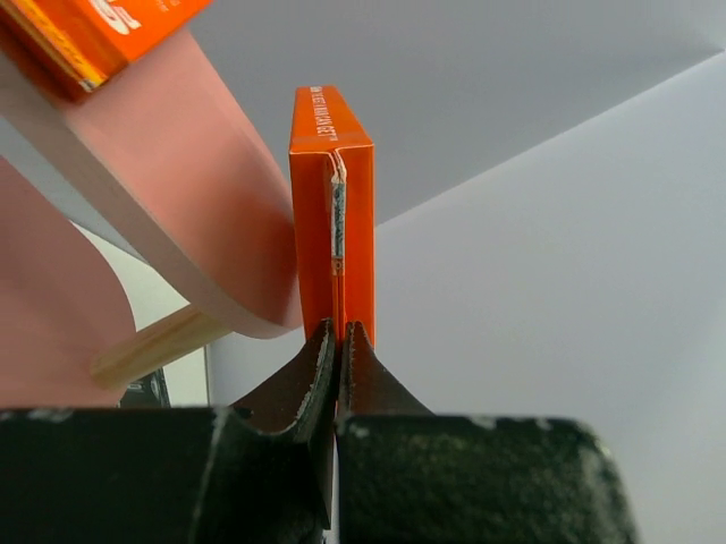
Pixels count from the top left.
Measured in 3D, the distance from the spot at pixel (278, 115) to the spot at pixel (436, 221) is 31 centimeters.
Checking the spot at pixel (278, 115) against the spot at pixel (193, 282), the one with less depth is the spot at pixel (193, 282).
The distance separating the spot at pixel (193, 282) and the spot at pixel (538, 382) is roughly 51 centimeters.
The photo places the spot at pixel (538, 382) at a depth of 57 centimeters.
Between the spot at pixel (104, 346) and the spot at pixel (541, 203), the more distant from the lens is the spot at pixel (541, 203).
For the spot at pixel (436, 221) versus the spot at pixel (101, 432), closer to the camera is the spot at pixel (101, 432).
